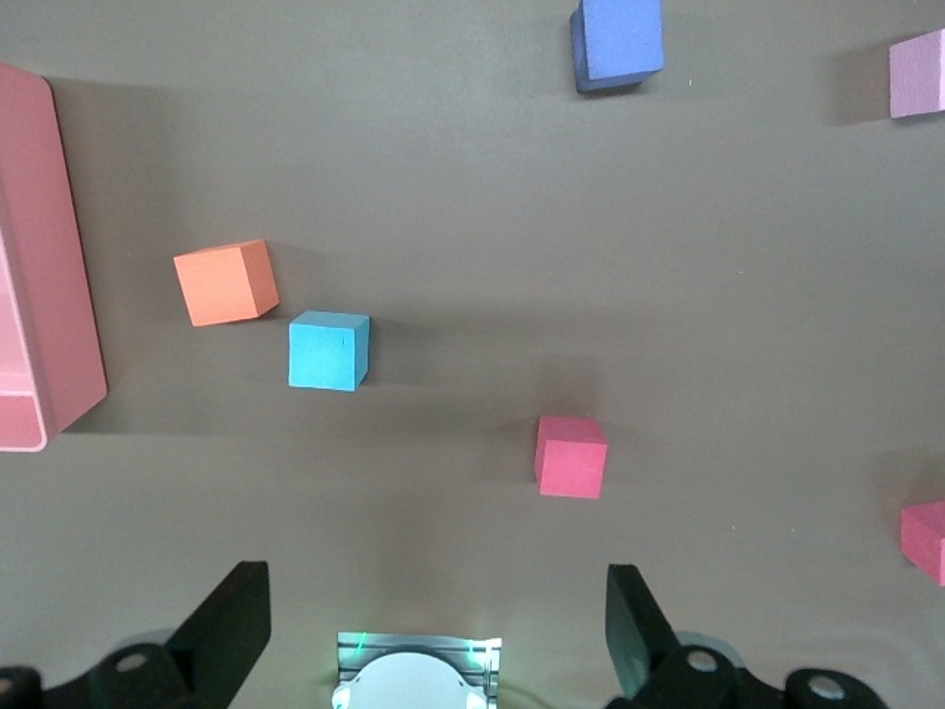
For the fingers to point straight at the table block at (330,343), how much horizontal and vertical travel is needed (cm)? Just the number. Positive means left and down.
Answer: [11.9, -4.8]
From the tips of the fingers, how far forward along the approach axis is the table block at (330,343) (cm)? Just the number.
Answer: 34.3
